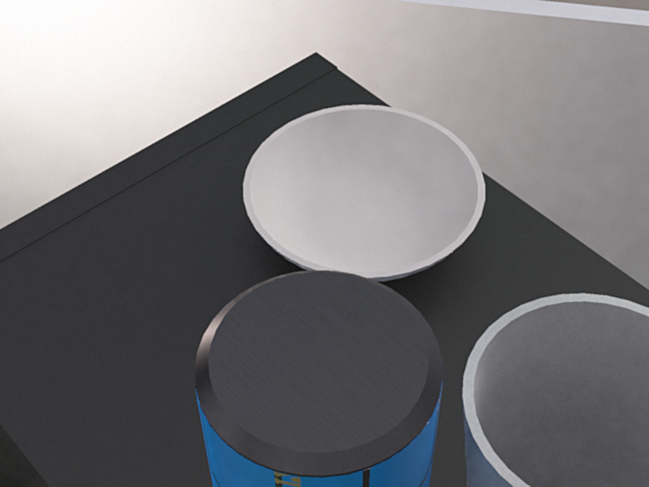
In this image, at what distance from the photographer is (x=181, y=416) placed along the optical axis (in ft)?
1.344

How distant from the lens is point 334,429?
0.264 metres

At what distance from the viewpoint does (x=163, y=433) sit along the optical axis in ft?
1.329

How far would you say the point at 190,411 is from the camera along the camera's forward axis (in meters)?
0.411

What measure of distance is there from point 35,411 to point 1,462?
82 millimetres

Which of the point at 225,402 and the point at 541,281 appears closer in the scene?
the point at 225,402

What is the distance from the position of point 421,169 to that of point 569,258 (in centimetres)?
7.9

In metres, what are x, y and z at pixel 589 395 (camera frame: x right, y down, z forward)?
(0.086, 0.049, 0.345)

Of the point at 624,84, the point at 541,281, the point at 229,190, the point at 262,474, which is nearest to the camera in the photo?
the point at 262,474

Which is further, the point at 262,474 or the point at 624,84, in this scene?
the point at 624,84

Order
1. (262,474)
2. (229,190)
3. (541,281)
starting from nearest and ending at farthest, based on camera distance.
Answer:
(262,474), (541,281), (229,190)

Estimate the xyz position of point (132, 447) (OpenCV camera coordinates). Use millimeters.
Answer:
(-73, 77, 401)

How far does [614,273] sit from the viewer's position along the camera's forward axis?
455 mm

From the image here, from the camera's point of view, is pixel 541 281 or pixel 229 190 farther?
pixel 229 190

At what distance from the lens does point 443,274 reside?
456 mm

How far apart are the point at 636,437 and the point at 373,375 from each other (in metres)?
0.114

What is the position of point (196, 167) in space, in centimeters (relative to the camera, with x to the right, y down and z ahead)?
(-6.0, -3.6, 50.1)

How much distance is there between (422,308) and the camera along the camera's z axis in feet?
1.456

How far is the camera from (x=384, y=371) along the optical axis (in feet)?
0.904

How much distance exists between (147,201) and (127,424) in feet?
0.389

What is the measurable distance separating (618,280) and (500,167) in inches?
21.60

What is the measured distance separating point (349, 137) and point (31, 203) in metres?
0.743

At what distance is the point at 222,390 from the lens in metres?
0.272
